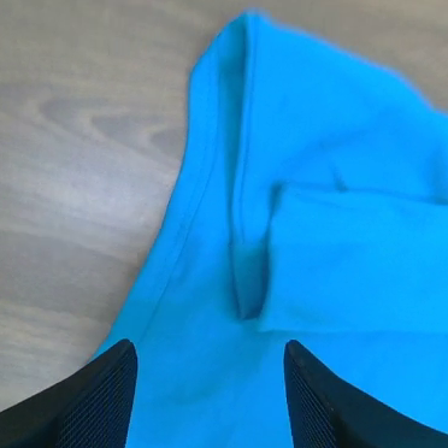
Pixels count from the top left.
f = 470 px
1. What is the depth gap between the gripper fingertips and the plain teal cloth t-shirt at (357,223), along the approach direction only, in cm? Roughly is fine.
Approx. 9 cm
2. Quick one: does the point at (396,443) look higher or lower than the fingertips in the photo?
Lower
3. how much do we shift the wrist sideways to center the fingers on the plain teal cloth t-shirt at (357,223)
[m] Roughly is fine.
Right: 0.07 m
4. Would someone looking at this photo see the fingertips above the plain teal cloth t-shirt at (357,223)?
No
